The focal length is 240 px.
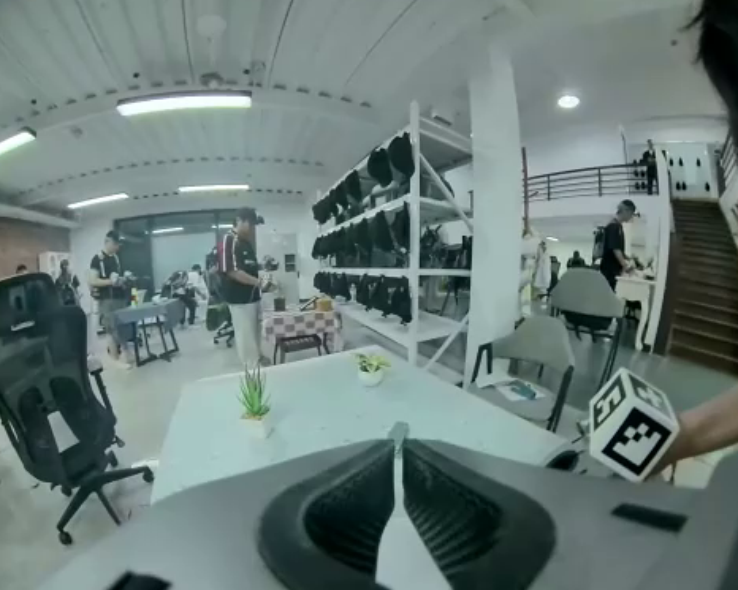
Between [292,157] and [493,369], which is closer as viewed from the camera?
[493,369]

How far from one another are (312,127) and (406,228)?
266.1 centimetres

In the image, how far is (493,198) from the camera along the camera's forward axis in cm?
133.3

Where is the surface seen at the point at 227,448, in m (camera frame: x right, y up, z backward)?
(-0.259, -0.265, -0.346)

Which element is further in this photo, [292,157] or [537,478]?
[292,157]

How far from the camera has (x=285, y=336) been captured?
199.8 cm

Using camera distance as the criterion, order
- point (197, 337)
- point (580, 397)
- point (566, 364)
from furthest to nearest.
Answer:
1. point (197, 337)
2. point (580, 397)
3. point (566, 364)

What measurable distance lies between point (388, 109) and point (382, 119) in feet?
0.437

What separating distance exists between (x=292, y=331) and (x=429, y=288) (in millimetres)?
2641

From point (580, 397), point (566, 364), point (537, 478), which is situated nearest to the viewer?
point (537, 478)

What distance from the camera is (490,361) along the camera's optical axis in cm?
128.1

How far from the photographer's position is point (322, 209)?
260.6 cm

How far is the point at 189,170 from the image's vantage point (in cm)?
356.1

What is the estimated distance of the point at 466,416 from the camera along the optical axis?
42.2cm

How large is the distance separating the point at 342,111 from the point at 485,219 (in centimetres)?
208.8

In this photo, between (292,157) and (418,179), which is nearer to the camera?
(418,179)

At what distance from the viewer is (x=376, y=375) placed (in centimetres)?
56.2

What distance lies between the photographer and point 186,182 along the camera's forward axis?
3.988 m

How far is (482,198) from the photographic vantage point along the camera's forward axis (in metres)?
1.380

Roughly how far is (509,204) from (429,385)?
4.312 feet

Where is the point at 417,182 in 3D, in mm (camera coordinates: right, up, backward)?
(260, 635, -1268)

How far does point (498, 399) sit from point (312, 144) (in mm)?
4025

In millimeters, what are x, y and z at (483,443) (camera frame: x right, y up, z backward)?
(196, -258, -338)
